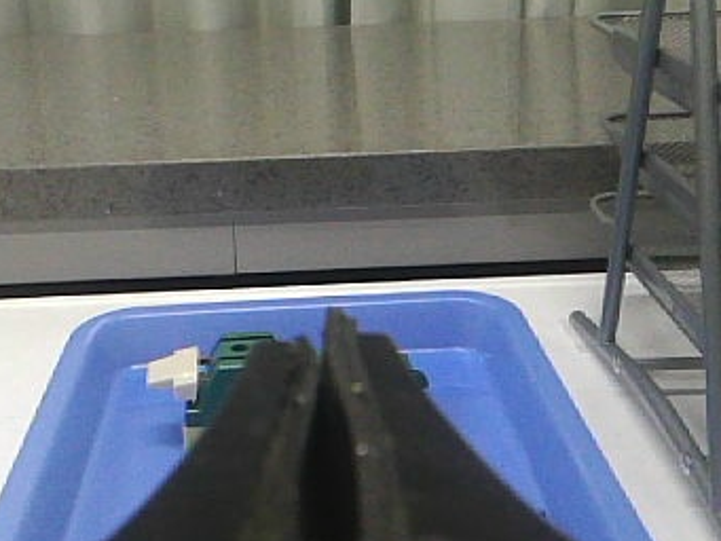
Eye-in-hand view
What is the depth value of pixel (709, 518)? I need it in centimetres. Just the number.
48.7
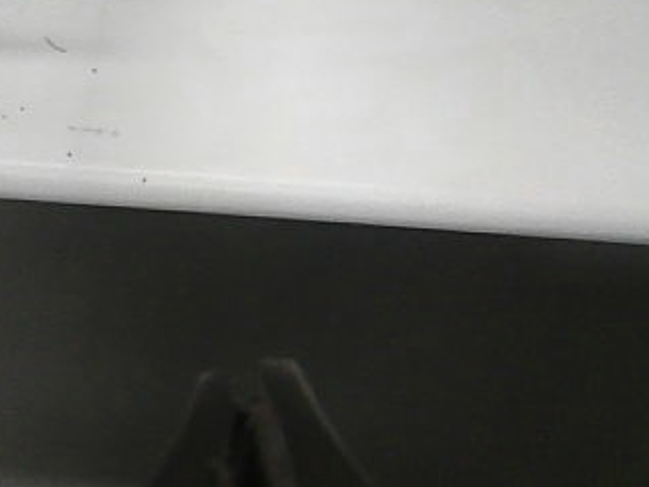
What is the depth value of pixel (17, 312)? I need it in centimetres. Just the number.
112.2
